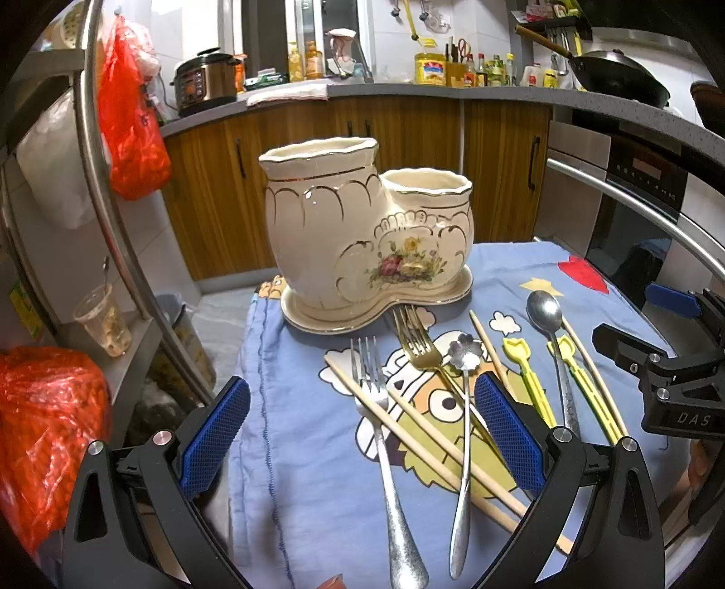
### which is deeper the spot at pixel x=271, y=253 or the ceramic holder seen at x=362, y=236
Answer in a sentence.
Of the spot at pixel x=271, y=253 and the ceramic holder seen at x=362, y=236, the camera is farther from the spot at pixel x=271, y=253.

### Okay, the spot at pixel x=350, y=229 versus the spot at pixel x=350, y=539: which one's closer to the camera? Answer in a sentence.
Comparing how far the spot at pixel x=350, y=229 and the spot at pixel x=350, y=539 are from the camera, the nearer is the spot at pixel x=350, y=539.

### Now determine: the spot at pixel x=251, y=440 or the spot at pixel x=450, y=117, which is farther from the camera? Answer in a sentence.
Of the spot at pixel x=251, y=440 and the spot at pixel x=450, y=117, the more remote from the camera is the spot at pixel x=450, y=117.

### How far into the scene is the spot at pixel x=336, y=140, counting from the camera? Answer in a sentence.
In this image, the depth of the spot at pixel x=336, y=140 is roughly 20.2 centimeters.

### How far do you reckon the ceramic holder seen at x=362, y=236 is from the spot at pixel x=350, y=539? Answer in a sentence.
The distance from the ceramic holder seen at x=362, y=236 to the spot at pixel x=350, y=539 is 18.6 centimeters.

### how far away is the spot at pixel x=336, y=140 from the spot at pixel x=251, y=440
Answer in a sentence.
Between the spot at pixel x=251, y=440 and the spot at pixel x=336, y=140, the distance is 23.5 centimeters.

